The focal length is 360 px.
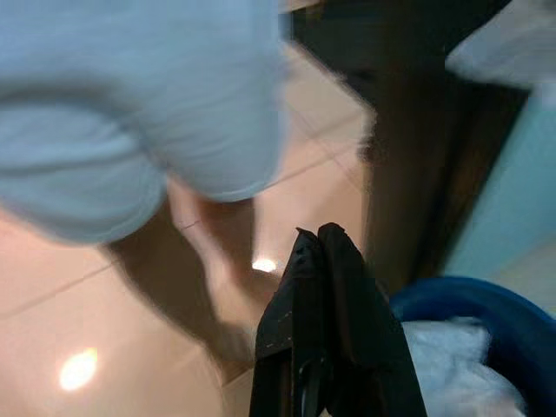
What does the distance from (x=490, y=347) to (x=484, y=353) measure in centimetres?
1.4

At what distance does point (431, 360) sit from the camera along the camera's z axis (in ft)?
1.869

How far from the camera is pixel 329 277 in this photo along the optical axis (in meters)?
0.080

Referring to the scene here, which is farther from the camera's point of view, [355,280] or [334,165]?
[334,165]

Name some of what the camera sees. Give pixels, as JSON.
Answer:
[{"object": "bin", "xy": [487, 304]}]

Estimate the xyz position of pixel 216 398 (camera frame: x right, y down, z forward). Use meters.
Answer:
(-0.134, 0.397, 0.729)

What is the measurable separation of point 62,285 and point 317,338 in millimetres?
1046

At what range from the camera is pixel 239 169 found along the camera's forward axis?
15.09 inches

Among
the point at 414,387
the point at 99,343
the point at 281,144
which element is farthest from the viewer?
the point at 99,343

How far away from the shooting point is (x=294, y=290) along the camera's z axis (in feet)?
0.244

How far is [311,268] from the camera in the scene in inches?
3.21

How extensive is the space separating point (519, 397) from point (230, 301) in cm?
57.2

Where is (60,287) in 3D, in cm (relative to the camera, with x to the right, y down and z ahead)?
(-57.6, 21.2, 91.4)

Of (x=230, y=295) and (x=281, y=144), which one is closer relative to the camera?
(x=281, y=144)

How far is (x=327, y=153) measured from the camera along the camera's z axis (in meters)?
1.057

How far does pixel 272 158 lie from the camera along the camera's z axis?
16.26 inches

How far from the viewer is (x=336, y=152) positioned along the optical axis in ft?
3.468
